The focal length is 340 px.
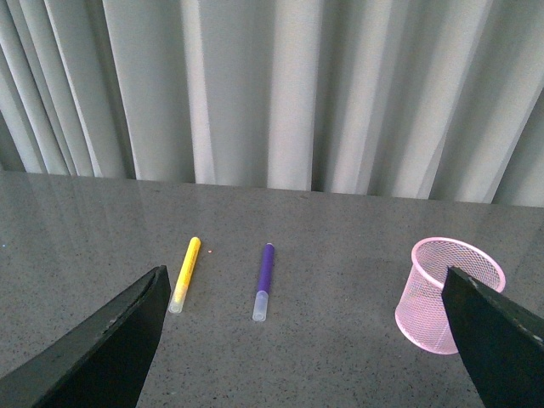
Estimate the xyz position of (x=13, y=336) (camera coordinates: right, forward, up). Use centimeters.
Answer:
(-28.1, 36.4, -13.8)

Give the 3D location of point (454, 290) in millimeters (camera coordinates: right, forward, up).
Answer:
(51, 95, -23)

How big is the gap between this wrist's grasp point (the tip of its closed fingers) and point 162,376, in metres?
0.296

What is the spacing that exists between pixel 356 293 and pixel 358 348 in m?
0.085

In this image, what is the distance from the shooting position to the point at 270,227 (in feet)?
1.848

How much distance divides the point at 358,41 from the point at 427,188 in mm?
308

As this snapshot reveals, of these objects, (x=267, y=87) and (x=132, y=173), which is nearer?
(x=267, y=87)

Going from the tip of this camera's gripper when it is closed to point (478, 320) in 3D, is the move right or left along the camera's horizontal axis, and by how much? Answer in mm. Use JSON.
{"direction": "right", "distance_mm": 43}

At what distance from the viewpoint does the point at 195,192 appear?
25.65 inches

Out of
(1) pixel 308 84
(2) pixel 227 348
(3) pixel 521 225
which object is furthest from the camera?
(3) pixel 521 225

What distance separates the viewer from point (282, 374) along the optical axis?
0.341 m

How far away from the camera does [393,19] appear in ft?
1.669

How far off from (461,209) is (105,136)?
0.698 metres

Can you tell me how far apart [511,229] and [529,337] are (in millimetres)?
645

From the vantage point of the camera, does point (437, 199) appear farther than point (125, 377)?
Yes

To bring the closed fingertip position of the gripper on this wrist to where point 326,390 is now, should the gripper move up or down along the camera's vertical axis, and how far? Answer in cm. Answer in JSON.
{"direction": "down", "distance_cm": 15.6}

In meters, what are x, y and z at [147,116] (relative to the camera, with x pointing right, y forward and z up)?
(-0.225, 0.611, 0.168)

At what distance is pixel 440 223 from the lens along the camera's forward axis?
59.9 cm

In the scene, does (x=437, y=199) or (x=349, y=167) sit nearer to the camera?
(x=349, y=167)

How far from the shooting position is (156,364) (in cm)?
34.3

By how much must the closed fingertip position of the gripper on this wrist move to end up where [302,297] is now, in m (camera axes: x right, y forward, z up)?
(0.029, 0.330, -0.092)

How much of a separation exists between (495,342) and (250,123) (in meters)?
0.591

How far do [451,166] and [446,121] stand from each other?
13.3 cm

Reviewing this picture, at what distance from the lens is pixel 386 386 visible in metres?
0.336

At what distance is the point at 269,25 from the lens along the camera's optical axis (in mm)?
538

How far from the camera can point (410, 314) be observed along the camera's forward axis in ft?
1.242

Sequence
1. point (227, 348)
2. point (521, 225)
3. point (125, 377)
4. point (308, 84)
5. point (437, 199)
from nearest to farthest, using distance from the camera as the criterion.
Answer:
1. point (125, 377)
2. point (227, 348)
3. point (308, 84)
4. point (521, 225)
5. point (437, 199)
